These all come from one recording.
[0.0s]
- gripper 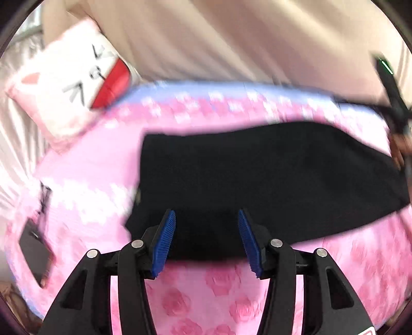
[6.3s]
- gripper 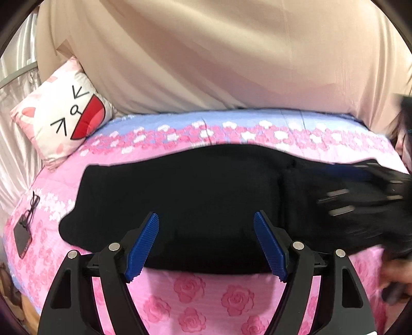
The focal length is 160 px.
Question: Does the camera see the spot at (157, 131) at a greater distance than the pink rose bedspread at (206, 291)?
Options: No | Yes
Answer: Yes

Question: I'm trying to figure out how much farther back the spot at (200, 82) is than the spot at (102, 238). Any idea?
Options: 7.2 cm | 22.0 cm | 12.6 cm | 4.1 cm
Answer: 22.0 cm

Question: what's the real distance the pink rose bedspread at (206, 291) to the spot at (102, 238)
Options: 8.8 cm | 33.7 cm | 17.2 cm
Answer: 17.2 cm

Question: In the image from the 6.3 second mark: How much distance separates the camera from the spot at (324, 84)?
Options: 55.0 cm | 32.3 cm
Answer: 32.3 cm

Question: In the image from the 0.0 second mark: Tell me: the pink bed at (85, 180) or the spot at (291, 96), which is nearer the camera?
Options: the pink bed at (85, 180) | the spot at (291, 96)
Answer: the pink bed at (85, 180)

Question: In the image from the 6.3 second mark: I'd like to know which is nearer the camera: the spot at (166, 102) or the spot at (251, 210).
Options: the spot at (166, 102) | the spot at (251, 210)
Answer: the spot at (251, 210)

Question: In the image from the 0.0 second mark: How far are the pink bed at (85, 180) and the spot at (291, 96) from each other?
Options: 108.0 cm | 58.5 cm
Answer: 58.5 cm

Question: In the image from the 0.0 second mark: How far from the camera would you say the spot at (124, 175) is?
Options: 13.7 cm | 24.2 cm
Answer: 24.2 cm

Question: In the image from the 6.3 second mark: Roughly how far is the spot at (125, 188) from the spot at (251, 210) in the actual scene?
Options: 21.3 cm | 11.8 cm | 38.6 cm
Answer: 21.3 cm

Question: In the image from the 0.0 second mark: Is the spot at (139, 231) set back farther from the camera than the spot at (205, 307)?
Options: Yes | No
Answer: Yes

